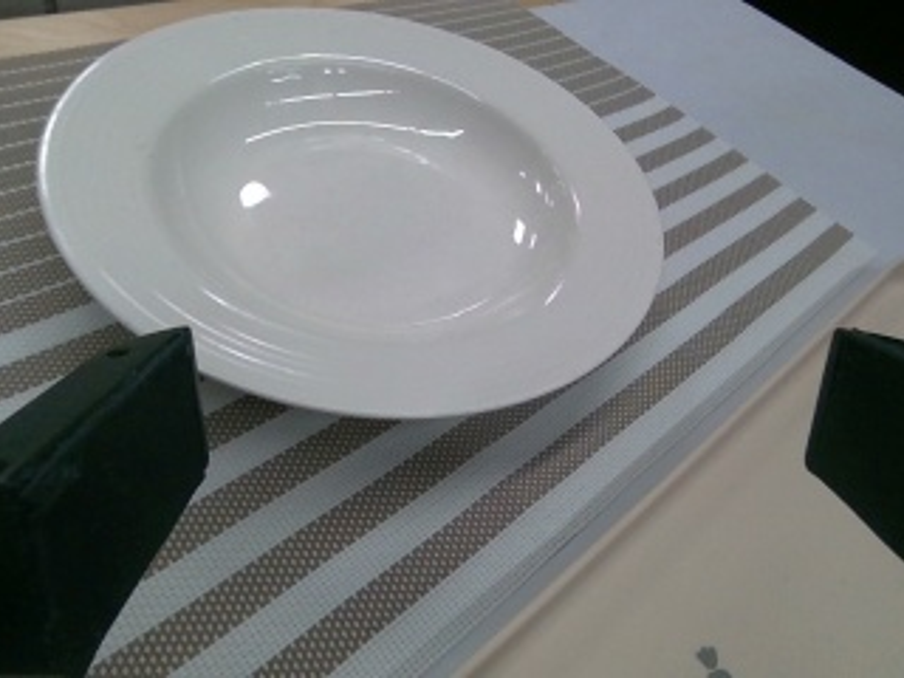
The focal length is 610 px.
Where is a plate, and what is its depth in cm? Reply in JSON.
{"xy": [334, 190], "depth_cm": 24.6}
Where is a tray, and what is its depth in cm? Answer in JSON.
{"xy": [741, 583], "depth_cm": 18.1}
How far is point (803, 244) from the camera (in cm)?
30.4
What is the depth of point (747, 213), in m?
0.310
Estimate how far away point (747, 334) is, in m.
0.254
